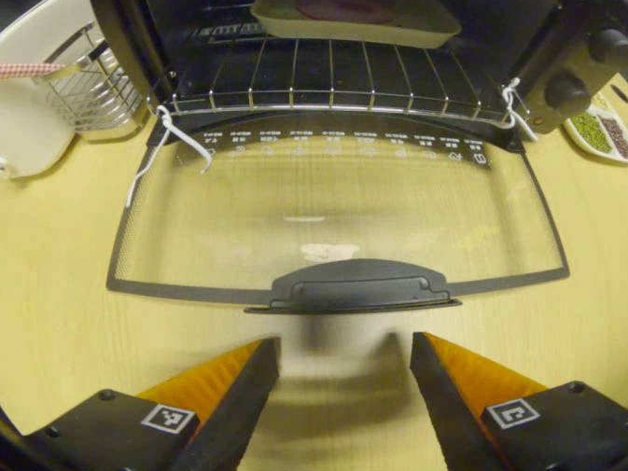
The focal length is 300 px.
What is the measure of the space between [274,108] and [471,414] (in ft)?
0.689

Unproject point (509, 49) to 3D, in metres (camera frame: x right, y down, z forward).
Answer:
(0.139, -0.149, 0.139)

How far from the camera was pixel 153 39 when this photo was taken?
0.122 meters

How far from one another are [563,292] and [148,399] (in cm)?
26.8

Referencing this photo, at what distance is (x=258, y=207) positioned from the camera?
190 millimetres

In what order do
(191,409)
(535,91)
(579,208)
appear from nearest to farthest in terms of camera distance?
(191,409)
(535,91)
(579,208)

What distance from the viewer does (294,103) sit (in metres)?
0.178

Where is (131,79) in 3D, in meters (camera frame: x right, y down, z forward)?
(-0.124, -0.111, 0.143)

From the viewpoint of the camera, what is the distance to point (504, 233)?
0.602 ft

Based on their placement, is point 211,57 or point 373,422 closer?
point 373,422

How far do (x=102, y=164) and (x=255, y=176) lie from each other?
0.151 m

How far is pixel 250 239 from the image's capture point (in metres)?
0.183

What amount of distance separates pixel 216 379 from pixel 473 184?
0.699ft

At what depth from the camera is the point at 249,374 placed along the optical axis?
4.50 inches

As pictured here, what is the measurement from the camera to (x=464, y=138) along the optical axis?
0.687 feet

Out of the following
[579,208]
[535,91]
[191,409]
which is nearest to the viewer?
[191,409]

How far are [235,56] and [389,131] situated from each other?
14.4 cm

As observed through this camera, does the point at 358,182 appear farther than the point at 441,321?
Yes

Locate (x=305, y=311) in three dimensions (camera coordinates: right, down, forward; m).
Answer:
(-0.004, 0.041, 0.138)

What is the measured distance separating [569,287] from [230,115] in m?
0.298

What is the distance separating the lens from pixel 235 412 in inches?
3.52

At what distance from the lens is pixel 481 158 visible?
0.204 m

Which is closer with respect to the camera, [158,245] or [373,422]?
[373,422]
